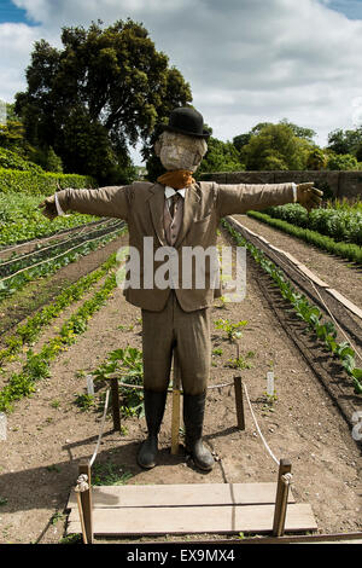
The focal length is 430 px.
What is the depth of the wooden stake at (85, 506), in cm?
177.6
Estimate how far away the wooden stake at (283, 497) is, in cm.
183.7
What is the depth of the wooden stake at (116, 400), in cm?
286.9
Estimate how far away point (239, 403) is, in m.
2.914
